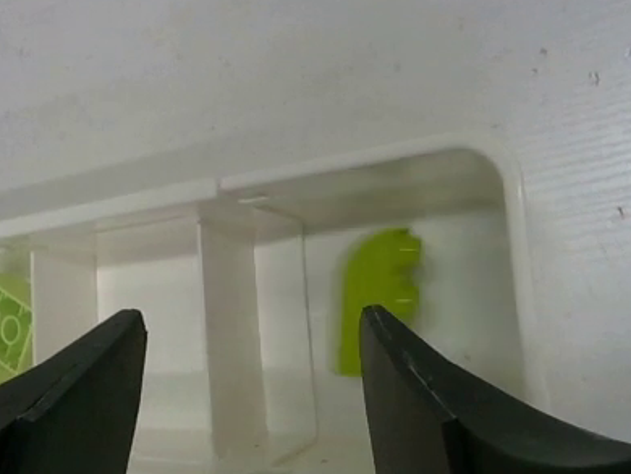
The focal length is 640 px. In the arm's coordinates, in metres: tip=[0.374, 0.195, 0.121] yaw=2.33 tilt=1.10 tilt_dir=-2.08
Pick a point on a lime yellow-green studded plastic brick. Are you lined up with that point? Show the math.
Lime yellow-green studded plastic brick: at (379, 267)
Going straight down, the gripper lands at: (394, 325)
Error right in the picture ≈ -0.003 m
Error up in the picture ≈ 0.020 m
Picture right, in the arm's axes = (cos(yaw), sin(yaw)) = (cos(2.33), sin(2.33)) = (-0.688, 0.725)
Picture up, in the arm's axes = (-sin(yaw), cos(yaw)) = (-0.725, -0.688)
Move = error right × picture right + error up × picture up = -0.003 × (-0.688, 0.725) + 0.020 × (-0.725, -0.688) = (-0.012, -0.016) m
Target = tip + move = (0.374, 0.195) + (-0.012, -0.016) = (0.362, 0.179) m
Length of the move = √((-0.012)² + (-0.016)²) = 0.02000 m
Lined up (within 0.02 m)? 0.02000 ≥ 0.02, so no
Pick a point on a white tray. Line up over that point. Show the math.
White tray: at (228, 262)
Going straight down, the gripper lands at: (394, 325)
Error right in the picture ≈ -0.054 m
Error up in the picture ≈ 0.023 m
Picture right, in the arm's axes = (cos(yaw), sin(yaw)) = (cos(2.33), sin(2.33)) = (-0.688, 0.725)
Picture up, in the arm's axes = (-sin(yaw), cos(yaw)) = (-0.725, -0.688)
Move = error right × picture right + error up × picture up = -0.054 × (-0.688, 0.725) + 0.023 × (-0.725, -0.688) = (0.020, -0.055) m
Target = tip + move = (0.374, 0.195) + (0.020, -0.055) = (0.394, 0.140) m
Length of the move = √(0.020² + (-0.055)²) = 0.059 m
Lined up to begin with (within 0.02 m)? 0.059 ≥ 0.02, so no
